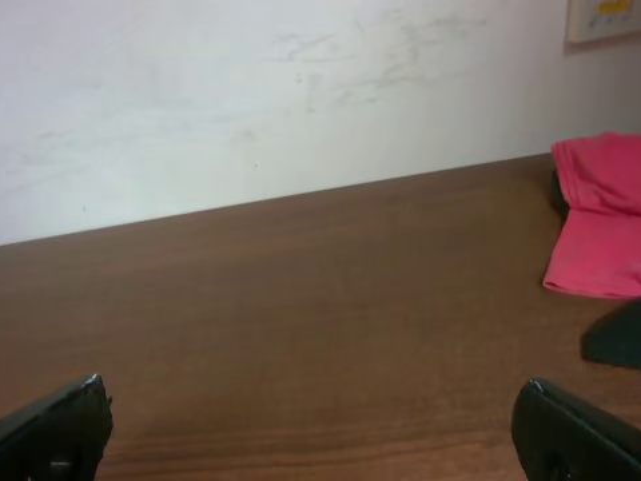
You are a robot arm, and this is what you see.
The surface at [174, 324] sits 0.410 meters from the camera.
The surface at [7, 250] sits 0.631 meters from the camera.
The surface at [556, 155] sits 0.497 meters from the camera.
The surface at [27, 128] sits 0.570 meters from the camera.
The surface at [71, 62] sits 0.531 meters from the camera.
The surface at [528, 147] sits 0.608 meters from the camera.
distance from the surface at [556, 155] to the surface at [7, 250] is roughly 0.757 meters
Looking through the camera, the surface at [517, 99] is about 0.573 meters away.
